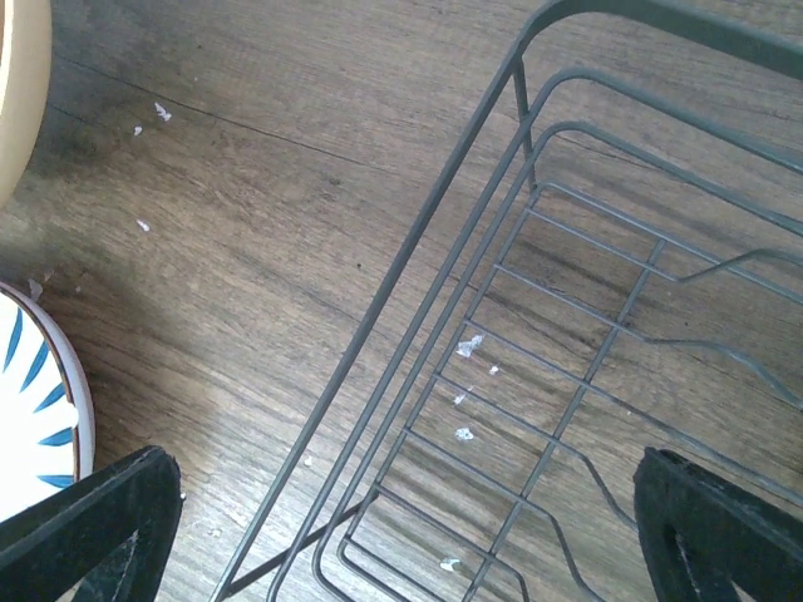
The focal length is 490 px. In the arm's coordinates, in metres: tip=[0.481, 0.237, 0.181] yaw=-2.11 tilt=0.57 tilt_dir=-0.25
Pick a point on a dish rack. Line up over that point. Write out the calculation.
Dish rack: at (467, 373)
Where the gripper would land: (462, 399)
Error right in the image ≈ 0.003 m
Error up in the image ≈ 0.014 m
Image right, in the arm's axes = (cos(yaw), sin(yaw)) = (cos(-2.11), sin(-2.11)) = (-0.513, -0.858)
Image up, in the arm's axes = (-sin(yaw), cos(yaw)) = (0.858, -0.513)
Move = error right * image right + error up * image up = 0.003 * (-0.513, -0.858) + 0.014 * (0.858, -0.513) = (0.010, -0.010) m
Target = tip + move = (0.481, 0.237) + (0.010, -0.010) = (0.491, 0.227) m
Distance to move = sqrt(0.010^2 + (-0.010)^2) = 0.014 m
Already lined up (within 0.02 m)? 0.014 < 0.02, so yes
